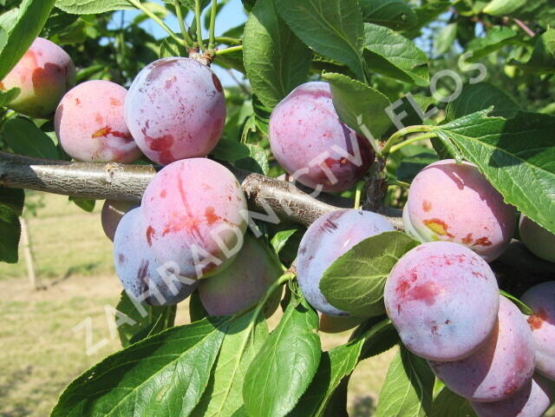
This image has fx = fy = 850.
- width of the plum at 195,216: 0.04 m
- the green leaf at 364,274 depth value: 0.32 m
- the plum at 195,216 camera range: 0.34 m
